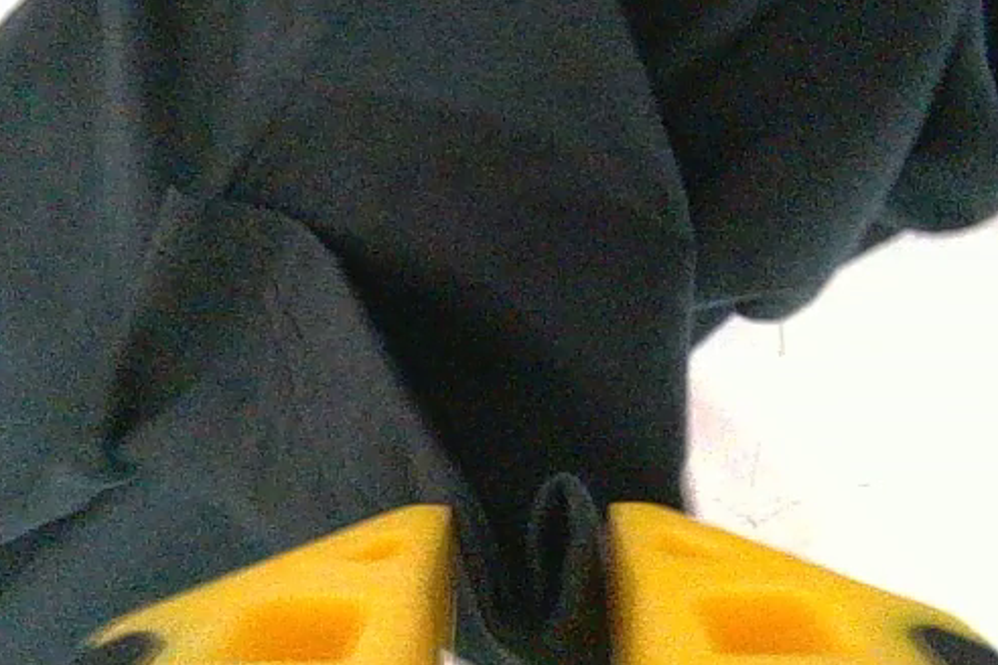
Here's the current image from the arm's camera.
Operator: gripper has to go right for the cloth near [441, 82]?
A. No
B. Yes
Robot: A.
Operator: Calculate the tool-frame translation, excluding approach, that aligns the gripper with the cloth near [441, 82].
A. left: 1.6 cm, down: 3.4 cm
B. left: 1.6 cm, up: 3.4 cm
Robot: B.
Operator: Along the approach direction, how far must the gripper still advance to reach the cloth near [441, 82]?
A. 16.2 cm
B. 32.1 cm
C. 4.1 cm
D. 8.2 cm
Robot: D.
